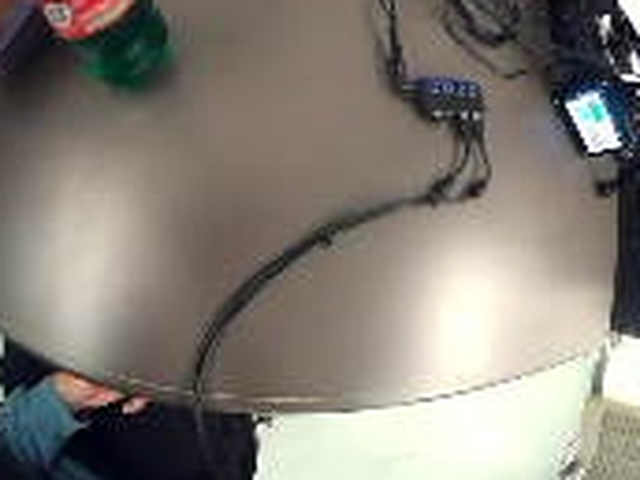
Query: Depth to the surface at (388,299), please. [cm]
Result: 24.5 cm
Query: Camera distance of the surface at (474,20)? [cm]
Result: 24.9 cm
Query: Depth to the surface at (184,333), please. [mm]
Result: 212 mm
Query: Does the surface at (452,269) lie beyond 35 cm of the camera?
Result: no
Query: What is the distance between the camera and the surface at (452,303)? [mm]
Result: 254 mm
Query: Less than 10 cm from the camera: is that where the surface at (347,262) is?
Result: no
